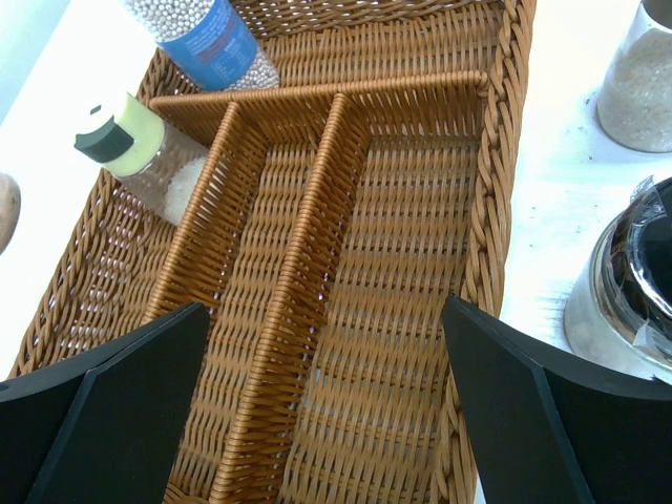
Let me know the depth of the tray seen at 494,210. I need it in cm. Number only.
18.5
Let me know the depth of the surface at 288,97. I need it in cm. Number only.
26.8
Let me know the depth of the surface at 401,345. I need it in cm. Number only.
23.3
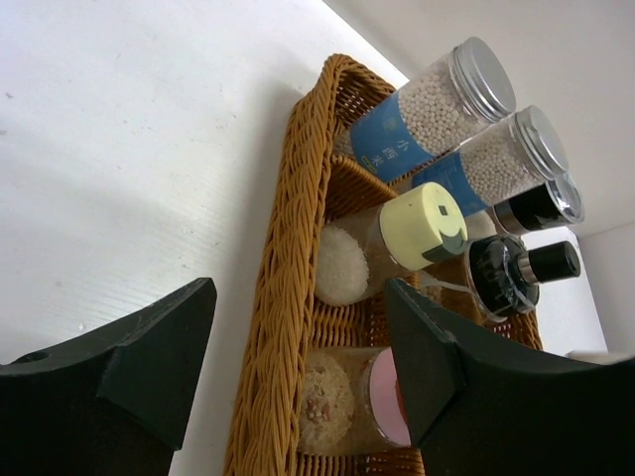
Let me know the depth of the pink-capped bottle seen at 347,402. I need it in cm. Number only.
19.5
Let me know the depth of the surface at 388,384. I need it in cm. Number only.
18.0
Let me know the depth of the surface at 129,385. I need it in cm. Number only.
8.2
